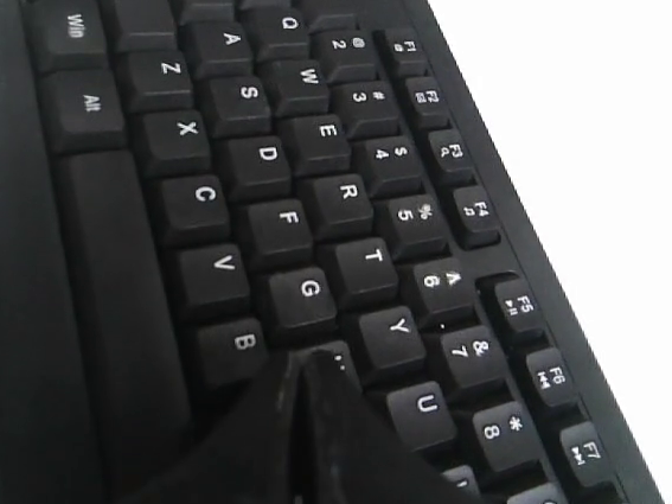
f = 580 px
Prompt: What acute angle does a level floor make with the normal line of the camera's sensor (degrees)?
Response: 57

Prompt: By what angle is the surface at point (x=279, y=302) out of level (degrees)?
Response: 4

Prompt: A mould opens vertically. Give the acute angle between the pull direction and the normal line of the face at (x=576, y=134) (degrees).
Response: 0

